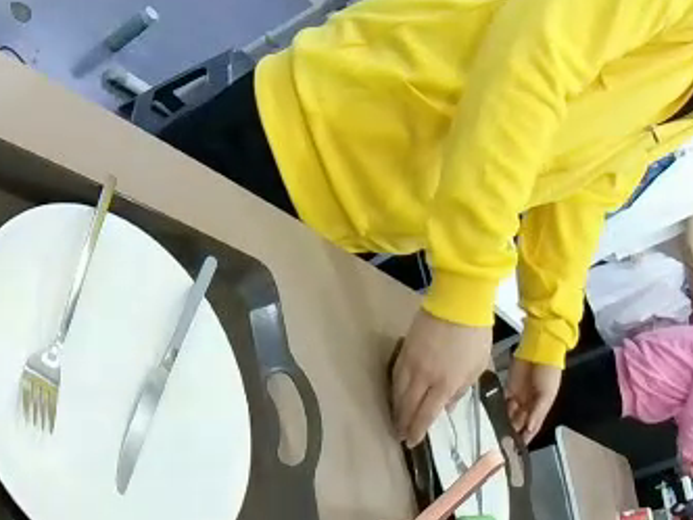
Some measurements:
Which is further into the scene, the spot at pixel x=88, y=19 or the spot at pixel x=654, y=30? the spot at pixel x=88, y=19
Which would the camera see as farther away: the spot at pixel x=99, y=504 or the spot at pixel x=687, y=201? the spot at pixel x=687, y=201
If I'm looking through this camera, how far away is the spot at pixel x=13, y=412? 39.5 centimetres
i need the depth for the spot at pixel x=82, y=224 49.6 centimetres
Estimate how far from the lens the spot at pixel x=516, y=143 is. 72.9 centimetres
